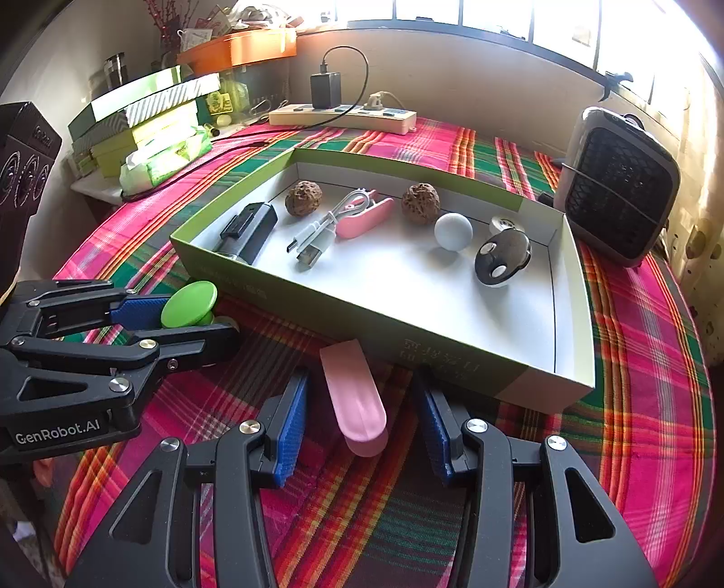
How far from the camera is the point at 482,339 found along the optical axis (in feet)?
0.459

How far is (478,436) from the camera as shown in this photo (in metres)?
0.071

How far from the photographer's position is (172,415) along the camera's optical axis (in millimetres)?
112

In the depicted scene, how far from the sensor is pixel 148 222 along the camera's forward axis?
0.227m

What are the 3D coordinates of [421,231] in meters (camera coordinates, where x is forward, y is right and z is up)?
(0.195, 0.044, 0.052)

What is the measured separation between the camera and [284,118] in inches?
15.74

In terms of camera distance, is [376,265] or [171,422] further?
[376,265]

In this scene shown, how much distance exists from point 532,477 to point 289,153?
0.893 ft

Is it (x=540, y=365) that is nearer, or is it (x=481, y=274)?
(x=540, y=365)

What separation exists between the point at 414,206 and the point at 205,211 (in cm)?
14.7

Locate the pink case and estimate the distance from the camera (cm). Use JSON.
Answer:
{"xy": [355, 397], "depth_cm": 10.0}

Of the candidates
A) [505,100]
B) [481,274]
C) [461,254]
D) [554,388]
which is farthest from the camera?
[505,100]

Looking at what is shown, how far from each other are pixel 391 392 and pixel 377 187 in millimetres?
171

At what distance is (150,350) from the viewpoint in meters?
0.080

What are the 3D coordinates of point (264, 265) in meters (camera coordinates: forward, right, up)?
(0.174, -0.062, 0.025)

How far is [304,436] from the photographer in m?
0.111

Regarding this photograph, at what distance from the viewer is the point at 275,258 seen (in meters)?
0.178

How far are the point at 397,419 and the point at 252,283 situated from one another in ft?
0.310
